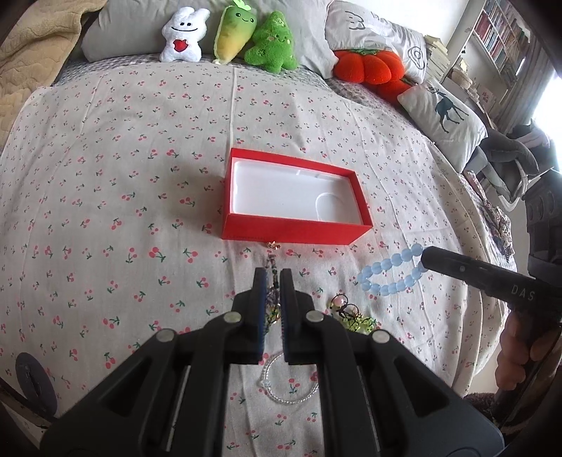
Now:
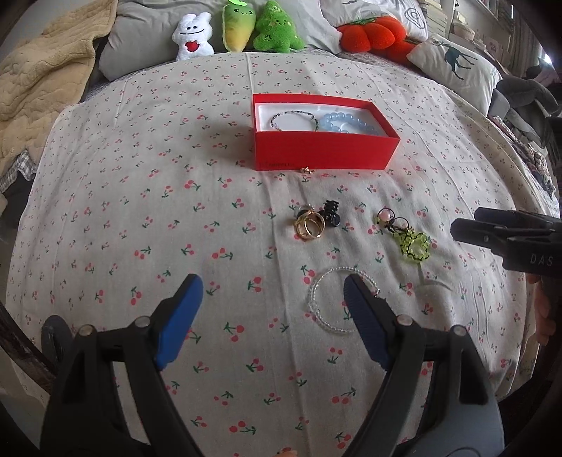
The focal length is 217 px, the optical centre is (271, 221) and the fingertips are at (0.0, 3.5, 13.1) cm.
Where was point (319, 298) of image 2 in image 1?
[270, 376]
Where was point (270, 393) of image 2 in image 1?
[231, 442]
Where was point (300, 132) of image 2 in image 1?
[273, 216]
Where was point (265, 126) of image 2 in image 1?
[238, 193]
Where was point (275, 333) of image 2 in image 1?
[235, 404]
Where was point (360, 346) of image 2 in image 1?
[301, 413]
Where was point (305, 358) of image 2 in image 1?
[258, 422]
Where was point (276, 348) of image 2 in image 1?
[235, 415]
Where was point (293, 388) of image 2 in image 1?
[248, 440]
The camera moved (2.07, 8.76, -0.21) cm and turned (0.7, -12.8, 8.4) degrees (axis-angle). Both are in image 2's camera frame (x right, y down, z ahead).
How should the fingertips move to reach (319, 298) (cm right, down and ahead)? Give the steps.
Same point in image 1: (270, 376)
Lens distortion: too large to triangulate
Depth ~ 16.5 cm
Right of the camera ~ 3.9 cm
Down from the camera ~ 6.3 cm
Offset = (right, down, depth) - fingertips = (3.9, 6.3, 16.5) - (0.0, 3.5, 13.1) = (3.9, 2.8, 3.4) cm
Is that point where the fingertips would close? no
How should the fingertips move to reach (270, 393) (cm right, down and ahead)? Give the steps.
Same point in image 1: (231, 442)
Lens distortion: too large to triangulate
Depth ~ 11.8 cm
Right of the camera ~ 0.0 cm
Down from the camera ~ 12.2 cm
Offset = (right, down, depth) - fingertips = (0.0, 12.2, 11.8) - (0.0, 3.5, 13.1) = (0.0, 8.7, -1.3) cm
Is that point where the fingertips would close? no
